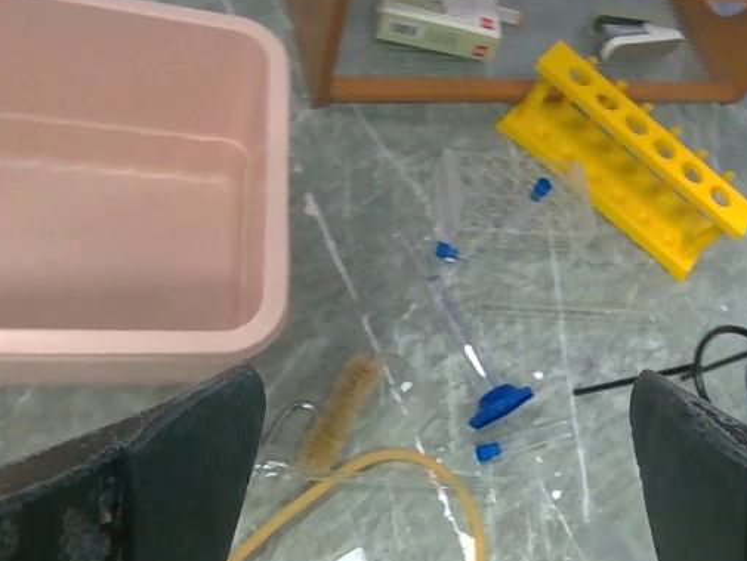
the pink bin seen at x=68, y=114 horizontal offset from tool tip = left 27.0 centimetres
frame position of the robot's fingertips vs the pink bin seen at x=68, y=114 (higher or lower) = lower
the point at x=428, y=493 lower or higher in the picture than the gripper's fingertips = lower
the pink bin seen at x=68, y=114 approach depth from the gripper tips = 28.8 centimetres
